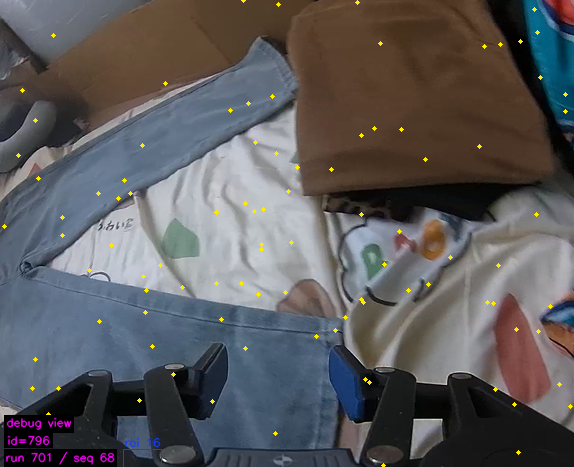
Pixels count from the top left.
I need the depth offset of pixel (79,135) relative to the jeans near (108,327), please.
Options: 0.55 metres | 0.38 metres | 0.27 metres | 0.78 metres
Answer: 0.38 metres
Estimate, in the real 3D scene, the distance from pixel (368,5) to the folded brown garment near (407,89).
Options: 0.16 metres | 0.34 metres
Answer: 0.16 metres
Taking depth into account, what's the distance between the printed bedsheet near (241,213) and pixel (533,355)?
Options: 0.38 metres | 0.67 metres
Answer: 0.38 metres
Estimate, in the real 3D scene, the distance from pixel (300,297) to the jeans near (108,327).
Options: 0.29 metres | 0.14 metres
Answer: 0.29 metres
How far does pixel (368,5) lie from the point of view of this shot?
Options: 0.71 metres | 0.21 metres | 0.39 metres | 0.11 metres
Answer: 0.39 metres
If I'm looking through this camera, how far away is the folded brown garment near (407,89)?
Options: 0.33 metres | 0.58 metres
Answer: 0.33 metres
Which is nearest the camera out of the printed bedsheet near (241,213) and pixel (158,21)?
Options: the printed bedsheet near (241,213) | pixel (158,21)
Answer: the printed bedsheet near (241,213)
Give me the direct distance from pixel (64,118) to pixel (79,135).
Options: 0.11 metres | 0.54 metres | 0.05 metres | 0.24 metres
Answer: 0.11 metres
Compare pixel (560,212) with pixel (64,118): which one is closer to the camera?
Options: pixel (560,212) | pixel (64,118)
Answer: pixel (560,212)
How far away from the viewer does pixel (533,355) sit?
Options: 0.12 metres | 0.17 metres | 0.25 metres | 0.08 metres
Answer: 0.25 metres
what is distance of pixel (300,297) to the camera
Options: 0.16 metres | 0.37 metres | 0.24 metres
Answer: 0.37 metres
